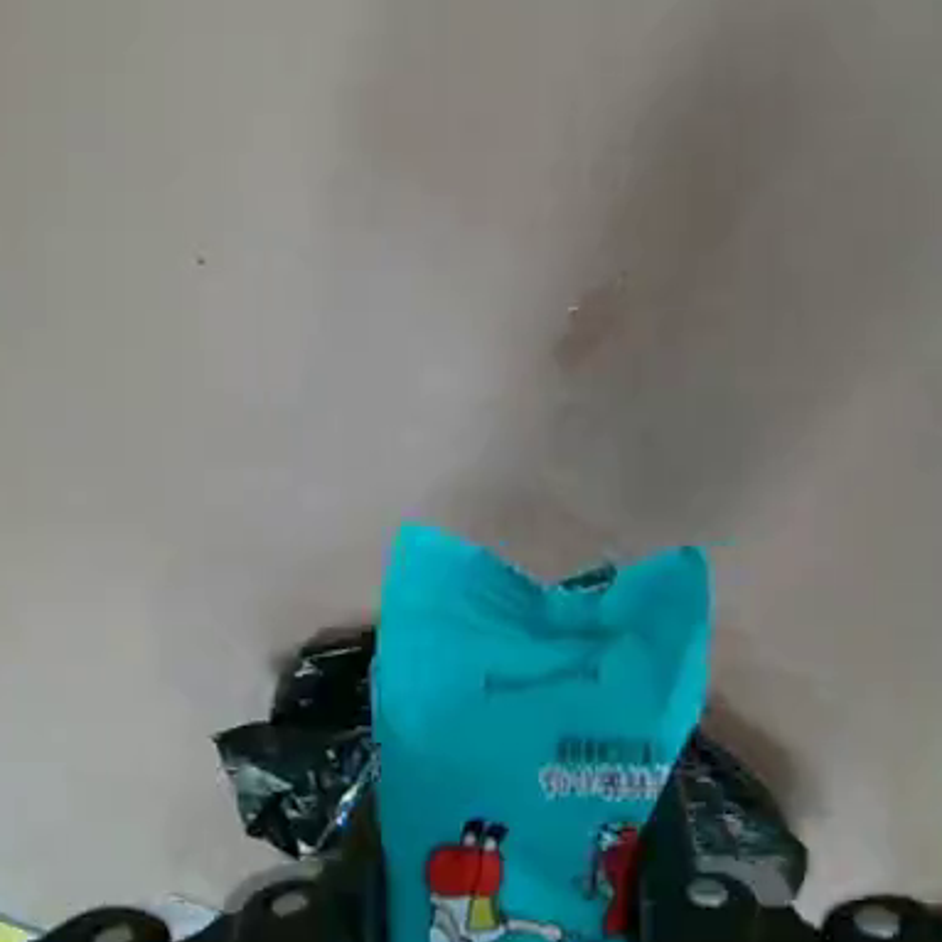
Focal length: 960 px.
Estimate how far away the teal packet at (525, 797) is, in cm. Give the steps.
True span ≈ 3.9 cm
Opposite edges: (377, 790), (652, 803)
Span in pixels = √((652 - 377)² + (803 - 790)²) = 275 px
Depth = focal length · true span / span in pixels = 960 · 3.9 / 275 = 13.6 cm
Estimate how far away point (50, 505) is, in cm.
60.2
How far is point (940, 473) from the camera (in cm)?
47.6
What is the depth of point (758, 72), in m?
0.37
